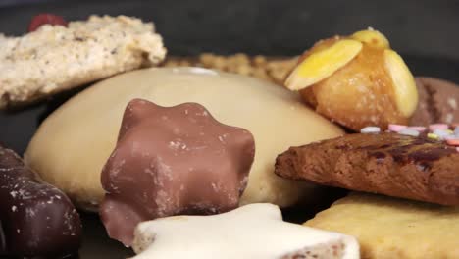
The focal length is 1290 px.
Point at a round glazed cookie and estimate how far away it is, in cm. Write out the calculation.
Position in the image: (216, 91)
Endpoints: (33, 138), (336, 127)
Apparent span = √((336 − 33)² + (138 − 127)²) = 303 px
Physical span ≈ 6.6 cm
Distance from the camera = focal length × physical span ÷ apparent span = 1290 × 6.6 ÷ 303 = 28.1 cm
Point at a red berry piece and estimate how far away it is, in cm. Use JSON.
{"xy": [46, 21], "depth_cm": 31.9}
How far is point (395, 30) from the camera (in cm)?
42.7
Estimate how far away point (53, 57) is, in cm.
29.1
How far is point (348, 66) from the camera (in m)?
0.280
